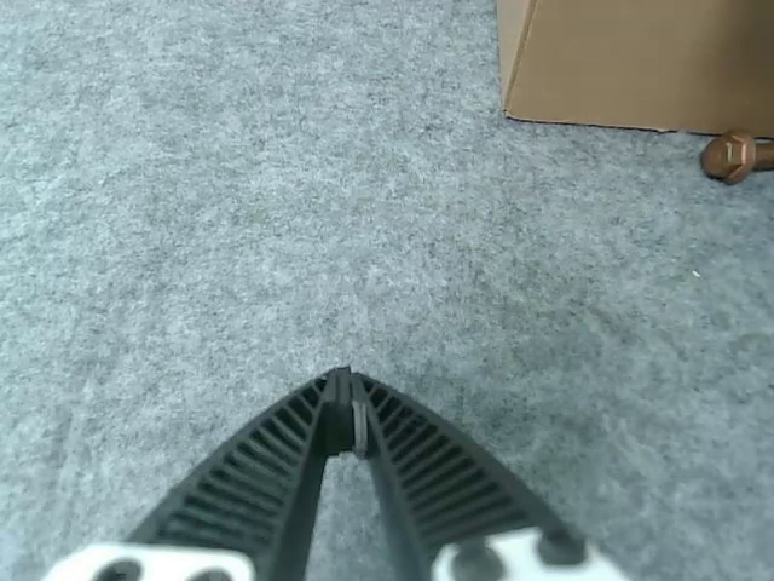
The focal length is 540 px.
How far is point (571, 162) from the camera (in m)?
0.226
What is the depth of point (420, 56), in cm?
25.7
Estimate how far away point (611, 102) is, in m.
0.224
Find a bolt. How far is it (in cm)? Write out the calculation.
Pixel: (732, 156)
Endpoints: (737, 131), (737, 182)
Span in the image = 182 - 131 = 51 px
True span: about 1.9 cm
Distance = focal length * true span / span in the image = 540 * 1.9 / 51 = 20.1 cm
